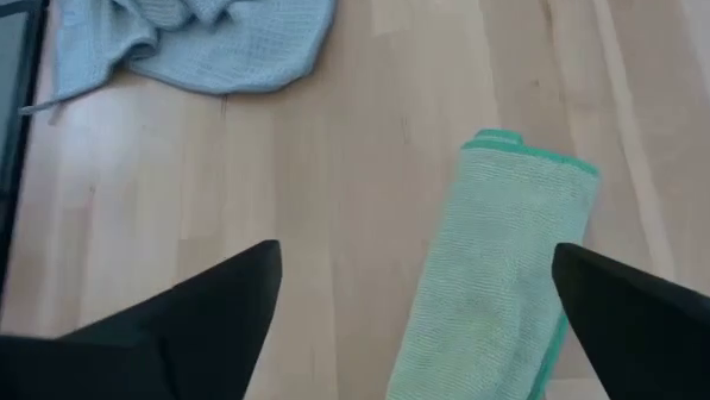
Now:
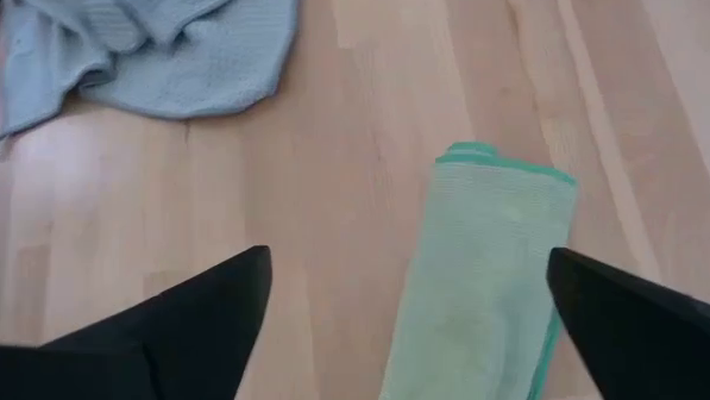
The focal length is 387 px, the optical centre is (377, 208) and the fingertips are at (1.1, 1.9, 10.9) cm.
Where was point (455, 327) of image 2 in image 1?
[472, 305]
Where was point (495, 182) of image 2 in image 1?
[519, 169]
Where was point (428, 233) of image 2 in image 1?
[451, 215]
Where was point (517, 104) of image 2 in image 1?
[546, 96]
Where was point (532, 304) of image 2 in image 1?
[549, 285]
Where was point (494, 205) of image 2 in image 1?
[517, 191]
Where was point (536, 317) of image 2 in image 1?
[552, 297]
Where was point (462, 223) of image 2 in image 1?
[484, 206]
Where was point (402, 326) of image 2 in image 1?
[420, 303]
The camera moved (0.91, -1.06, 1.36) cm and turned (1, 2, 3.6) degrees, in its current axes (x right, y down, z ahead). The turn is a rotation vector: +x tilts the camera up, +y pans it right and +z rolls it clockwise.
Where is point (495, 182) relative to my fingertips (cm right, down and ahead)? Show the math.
Same point in image 1: (519, 169)
Lens distortion: small
With the camera's turn undone = (519, 169) rotated by (-1, -2, -3.6) degrees = (501, 168)
Shift in y = 168 - 182 = -14 px
Pixels from centre = 168 - 208 = -40 px
Depth = (focal length * move down - pixels from centre * move ahead) / shift = (387 * (-1.06) - (-40) * 1.36) / (-14) = (-410.22 - (-54.4)) / (-14) = -355.82 / (-14) = 25.4 cm
Right of the camera = (x - centre x) * depth / focal length = (495 - 377) * 25.4 / 387 = 7.7 cm
Down from the camera = (y - centre y) * depth / focal length = (182 - 208) * 25.4 / 387 = -1.7 cm
Offset = (right, down, depth) - fingertips = (7.7, -1.7, 25.4) - (1.1, 1.9, 10.9) = (6.6, -3.6, 14.5) cm
Would closing now pinch that exact spot? no
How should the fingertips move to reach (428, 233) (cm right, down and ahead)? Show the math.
Same point in image 1: (451, 215)
Lens distortion: small
With the camera's turn undone = (451, 215) rotated by (-1, -2, -3.6) degrees = (438, 217)
Shift in y = 217 - 233 = -16 px
Pixels from centre = 217 - 208 = 9 px
Depth = (focal length * move down - pixels from centre * move ahead) / shift = (387 * (-1.06) - 9 * 1.36) / (-16) = (-410.22 - 12.24) / (-16) = -422.46 / (-16) = 26.4 cm
Right of the camera = (x - centre x) * depth / focal length = (428 - 377) * 26.4 / 387 = 3.5 cm
Down from the camera = (y - centre y) * depth / focal length = (233 - 208) * 26.4 / 387 = 1.7 cm
Offset = (right, down, depth) - fingertips = (3.5, 1.7, 26.4) - (1.1, 1.9, 10.9) = (2.4, -0.2, 15.5) cm
Would closing now pinch that exact spot? no
